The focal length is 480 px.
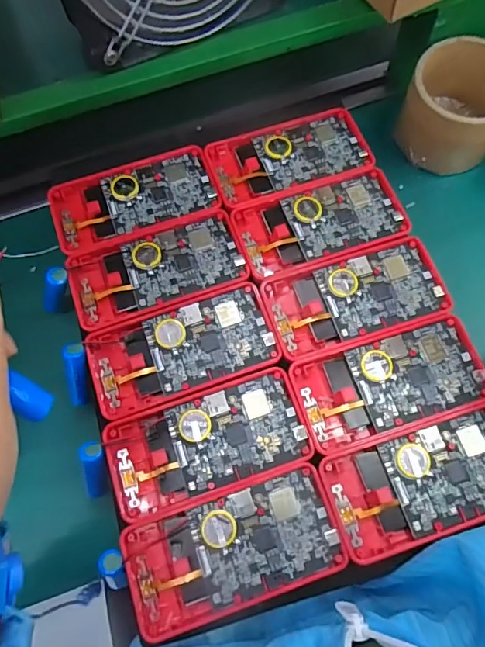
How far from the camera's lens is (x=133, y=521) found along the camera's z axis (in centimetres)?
28.0

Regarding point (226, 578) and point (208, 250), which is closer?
point (226, 578)

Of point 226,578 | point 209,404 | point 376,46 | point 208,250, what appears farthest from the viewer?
point 376,46

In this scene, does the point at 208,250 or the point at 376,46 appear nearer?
the point at 208,250

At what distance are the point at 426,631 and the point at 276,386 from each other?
0.491ft

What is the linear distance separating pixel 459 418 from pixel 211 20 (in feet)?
1.010

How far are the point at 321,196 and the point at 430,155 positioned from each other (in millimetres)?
113

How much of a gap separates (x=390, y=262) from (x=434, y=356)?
0.073 metres

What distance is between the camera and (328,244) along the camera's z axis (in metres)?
0.346

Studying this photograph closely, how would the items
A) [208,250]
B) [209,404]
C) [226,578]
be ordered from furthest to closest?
[208,250] > [209,404] > [226,578]

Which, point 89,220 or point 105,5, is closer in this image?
point 105,5

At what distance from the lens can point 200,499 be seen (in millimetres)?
286

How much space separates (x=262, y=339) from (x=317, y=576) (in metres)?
0.145

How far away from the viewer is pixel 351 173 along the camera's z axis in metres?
0.367

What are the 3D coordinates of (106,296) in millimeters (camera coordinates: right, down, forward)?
(-96, -19, 338)

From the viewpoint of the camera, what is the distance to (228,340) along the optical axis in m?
0.323

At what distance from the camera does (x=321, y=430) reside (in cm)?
30.3

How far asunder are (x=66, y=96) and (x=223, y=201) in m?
0.127

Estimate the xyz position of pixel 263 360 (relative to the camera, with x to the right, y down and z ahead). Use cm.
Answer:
(1.4, 2.5, 31.9)

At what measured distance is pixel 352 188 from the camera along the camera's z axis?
0.362 metres

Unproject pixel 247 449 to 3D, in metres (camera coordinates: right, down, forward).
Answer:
(0.003, 0.079, 0.299)

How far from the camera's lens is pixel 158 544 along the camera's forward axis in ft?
0.930

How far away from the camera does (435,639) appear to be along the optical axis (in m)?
0.221
